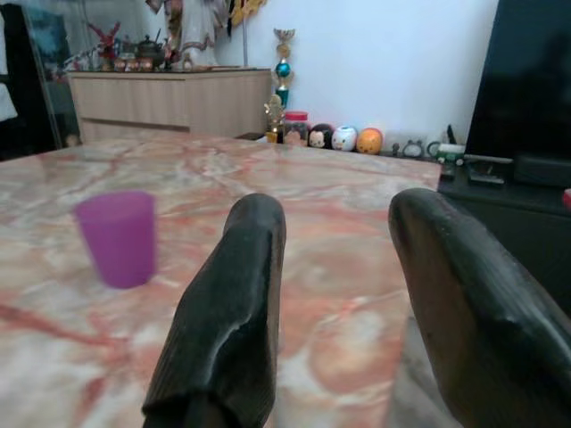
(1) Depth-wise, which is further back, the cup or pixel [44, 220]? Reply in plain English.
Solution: Between the cup and pixel [44, 220], the greater distance from the camera belongs to pixel [44, 220].
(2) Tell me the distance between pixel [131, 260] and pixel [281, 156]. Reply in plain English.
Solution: The 3D distance between pixel [131, 260] and pixel [281, 156] comes to 0.554 m.
